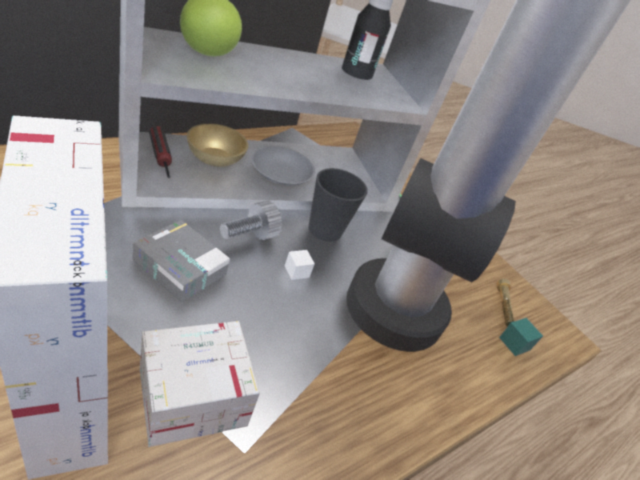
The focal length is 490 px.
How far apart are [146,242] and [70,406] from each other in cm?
24.7

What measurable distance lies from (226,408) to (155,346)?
0.261ft

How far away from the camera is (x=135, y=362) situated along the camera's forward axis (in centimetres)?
46.6

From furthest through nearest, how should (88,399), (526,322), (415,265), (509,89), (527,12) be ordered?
(526,322), (415,265), (509,89), (527,12), (88,399)

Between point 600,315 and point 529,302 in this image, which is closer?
point 529,302

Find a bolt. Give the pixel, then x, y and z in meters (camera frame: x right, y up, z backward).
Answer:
[256,222], at (-0.080, 0.022, -0.618)

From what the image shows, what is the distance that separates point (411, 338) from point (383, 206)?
0.270 meters

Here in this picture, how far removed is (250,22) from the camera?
3.050 ft

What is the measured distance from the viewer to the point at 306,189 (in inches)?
28.67

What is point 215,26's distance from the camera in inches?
22.31

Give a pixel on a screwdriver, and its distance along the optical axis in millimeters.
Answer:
(161, 148), 667 millimeters

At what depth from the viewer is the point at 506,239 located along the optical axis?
6.437 feet

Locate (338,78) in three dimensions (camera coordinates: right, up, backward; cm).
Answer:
(2.6, 22.2, -67.5)

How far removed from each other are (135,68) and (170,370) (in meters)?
0.308

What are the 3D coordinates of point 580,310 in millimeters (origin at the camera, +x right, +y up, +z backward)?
(926, -249, -1749)

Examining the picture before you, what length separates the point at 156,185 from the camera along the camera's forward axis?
641 millimetres

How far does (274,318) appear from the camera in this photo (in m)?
0.551

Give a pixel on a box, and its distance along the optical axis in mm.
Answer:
(180, 259), 540 mm

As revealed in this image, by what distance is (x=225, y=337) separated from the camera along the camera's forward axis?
0.443 m
